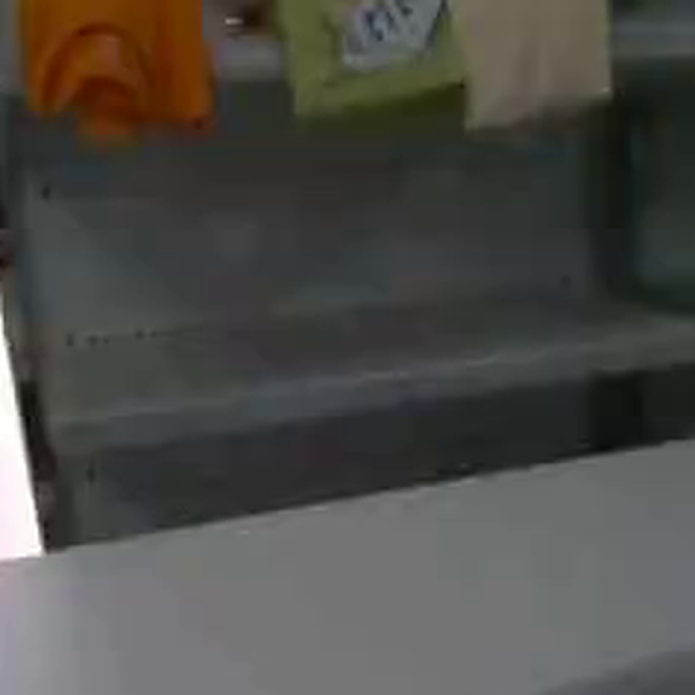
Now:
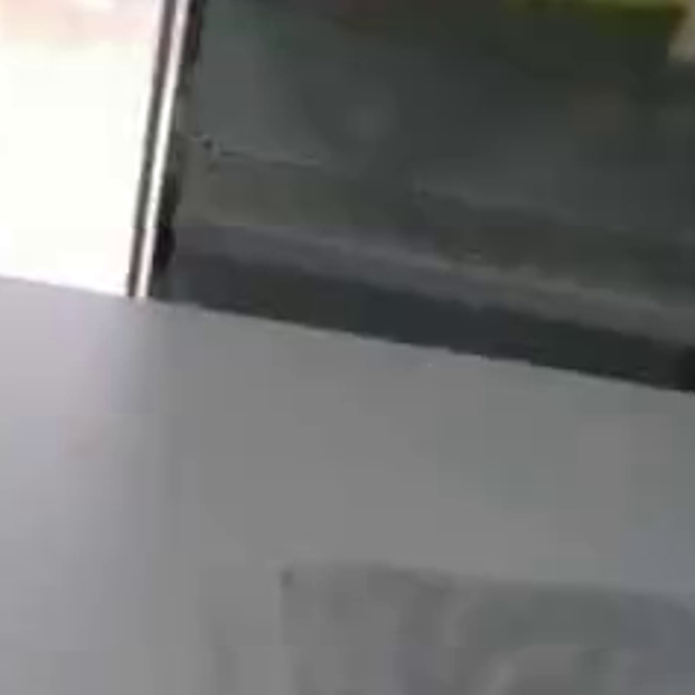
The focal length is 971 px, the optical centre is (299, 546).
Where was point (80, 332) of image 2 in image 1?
out of view
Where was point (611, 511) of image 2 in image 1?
[543, 643]
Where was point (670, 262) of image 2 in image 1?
[543, 301]
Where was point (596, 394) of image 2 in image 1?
[498, 496]
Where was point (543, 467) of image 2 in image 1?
[461, 613]
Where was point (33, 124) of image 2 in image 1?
out of view
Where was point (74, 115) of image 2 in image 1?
out of view
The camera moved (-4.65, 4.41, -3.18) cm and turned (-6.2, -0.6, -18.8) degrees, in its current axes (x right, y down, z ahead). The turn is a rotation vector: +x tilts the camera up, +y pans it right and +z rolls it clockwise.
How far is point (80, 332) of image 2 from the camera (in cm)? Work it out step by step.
In image 1: out of view, so can't triangulate
Depth ≈ 48.4 cm
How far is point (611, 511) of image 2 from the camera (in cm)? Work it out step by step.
In image 1: (543, 643)
Lens distortion: small
With the camera's turn undone = (543, 643) rotated by (6.2, 0.6, 18.8) degrees = (524, 614)
Shift in y = 614 - 511 = 103 px
Pixels from centre = 614 - 546 = 68 px
Depth = (focal length × move down - pixels from centre × move ahead) / shift = (971 × 4.41 - 68 × (-3.18)) / 103 = (4282.11 - (-216.24)) / 103 = 4498.35 / 103 = 43.7 cm
